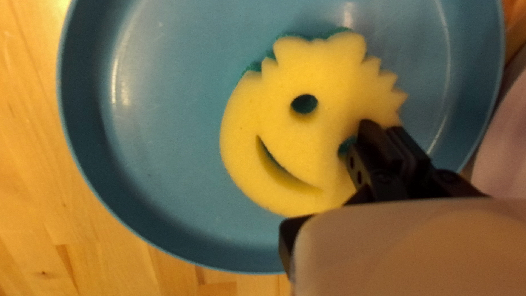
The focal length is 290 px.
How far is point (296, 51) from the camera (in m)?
0.137
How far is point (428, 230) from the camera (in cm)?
7.1
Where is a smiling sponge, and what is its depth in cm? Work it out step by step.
Position in the image: (320, 87)
Opposite edges: (254, 201), (363, 37)
Apparent size = sqrt((363 - 254)^2 + (201 - 37)^2) = 197 px
Real size: about 10.2 cm
Depth = focal length * real size / apparent size = 290 * 10.2 / 197 = 15.0 cm
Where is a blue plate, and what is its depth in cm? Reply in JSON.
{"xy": [156, 57], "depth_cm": 16.6}
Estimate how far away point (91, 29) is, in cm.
14.7
